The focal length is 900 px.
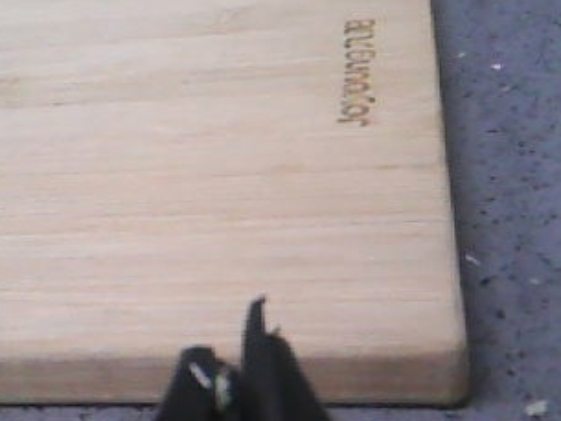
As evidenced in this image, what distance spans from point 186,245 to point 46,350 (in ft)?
0.137

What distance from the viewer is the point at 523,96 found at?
0.943 ft

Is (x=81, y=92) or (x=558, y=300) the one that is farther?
(x=81, y=92)

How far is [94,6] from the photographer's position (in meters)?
0.349

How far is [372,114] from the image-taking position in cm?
25.5

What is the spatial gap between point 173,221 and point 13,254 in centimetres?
4.1

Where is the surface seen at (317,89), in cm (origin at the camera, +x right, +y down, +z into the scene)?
(1.1, -3.6, 27.1)

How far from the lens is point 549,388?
0.627ft

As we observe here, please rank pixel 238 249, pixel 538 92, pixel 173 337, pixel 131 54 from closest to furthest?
1. pixel 173 337
2. pixel 238 249
3. pixel 538 92
4. pixel 131 54

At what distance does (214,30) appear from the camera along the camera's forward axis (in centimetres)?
31.5

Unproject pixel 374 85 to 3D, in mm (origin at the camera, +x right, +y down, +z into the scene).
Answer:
(28, -37, 269)

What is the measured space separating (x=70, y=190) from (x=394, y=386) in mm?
105

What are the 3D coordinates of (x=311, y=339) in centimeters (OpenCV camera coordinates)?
(0.6, 2.6, 18.7)

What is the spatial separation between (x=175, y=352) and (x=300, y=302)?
2.9cm

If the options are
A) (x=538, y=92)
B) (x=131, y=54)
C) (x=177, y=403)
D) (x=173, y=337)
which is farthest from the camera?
(x=131, y=54)

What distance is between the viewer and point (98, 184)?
0.797 feet

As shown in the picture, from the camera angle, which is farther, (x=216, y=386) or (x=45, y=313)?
(x=45, y=313)

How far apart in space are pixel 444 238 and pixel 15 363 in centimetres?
9.9

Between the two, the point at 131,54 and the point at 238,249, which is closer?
the point at 238,249

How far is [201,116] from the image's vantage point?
10.47 inches

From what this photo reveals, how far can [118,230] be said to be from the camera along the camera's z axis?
0.737 ft

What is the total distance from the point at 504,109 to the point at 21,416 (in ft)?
0.554

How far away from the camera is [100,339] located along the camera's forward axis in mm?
194
